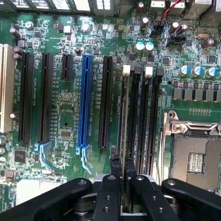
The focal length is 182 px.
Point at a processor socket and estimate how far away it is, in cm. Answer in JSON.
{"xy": [200, 156], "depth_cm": 18.3}
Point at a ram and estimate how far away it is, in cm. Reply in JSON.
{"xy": [124, 119], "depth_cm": 18.3}
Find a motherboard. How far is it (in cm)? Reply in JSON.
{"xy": [65, 115], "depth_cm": 18.9}
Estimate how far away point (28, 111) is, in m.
0.184
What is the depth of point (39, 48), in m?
0.187
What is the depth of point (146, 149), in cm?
18.4
